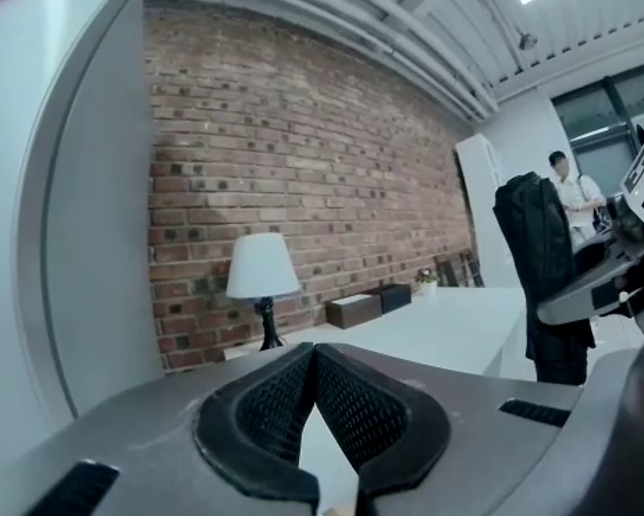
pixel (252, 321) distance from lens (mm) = 675
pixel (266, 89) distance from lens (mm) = 727
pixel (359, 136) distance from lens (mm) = 992
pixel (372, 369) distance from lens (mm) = 82
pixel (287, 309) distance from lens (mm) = 747
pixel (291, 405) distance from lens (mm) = 86
